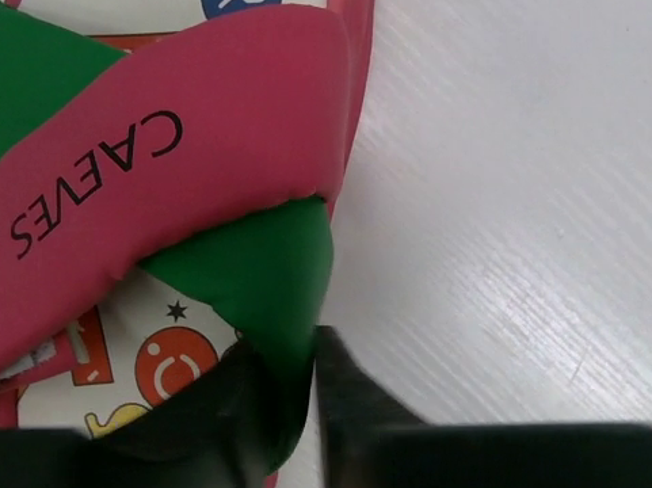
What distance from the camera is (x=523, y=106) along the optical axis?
18.0 centimetres

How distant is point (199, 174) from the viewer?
99 millimetres

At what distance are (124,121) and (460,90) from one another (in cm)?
11.7

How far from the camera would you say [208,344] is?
0.15 m

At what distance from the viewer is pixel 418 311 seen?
7.38 inches

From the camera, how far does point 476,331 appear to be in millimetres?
188

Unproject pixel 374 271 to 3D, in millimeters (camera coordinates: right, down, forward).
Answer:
(17, 10, 186)

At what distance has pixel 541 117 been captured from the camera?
0.592 ft

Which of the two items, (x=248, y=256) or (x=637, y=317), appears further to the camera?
(x=637, y=317)

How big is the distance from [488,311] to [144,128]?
0.440 feet

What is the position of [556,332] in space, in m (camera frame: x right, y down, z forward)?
(0.082, 0.032, 0.188)

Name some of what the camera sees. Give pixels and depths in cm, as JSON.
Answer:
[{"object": "pink strap", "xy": [148, 161], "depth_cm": 9.9}, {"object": "white patterned footbed", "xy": [168, 338], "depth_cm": 15.3}]

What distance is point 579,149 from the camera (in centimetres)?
18.1

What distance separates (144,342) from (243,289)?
6.4cm

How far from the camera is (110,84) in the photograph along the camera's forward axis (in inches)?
4.19

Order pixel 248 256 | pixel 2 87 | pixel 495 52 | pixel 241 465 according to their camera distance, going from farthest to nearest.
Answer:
pixel 495 52
pixel 2 87
pixel 248 256
pixel 241 465

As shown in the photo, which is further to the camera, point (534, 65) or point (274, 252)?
point (534, 65)
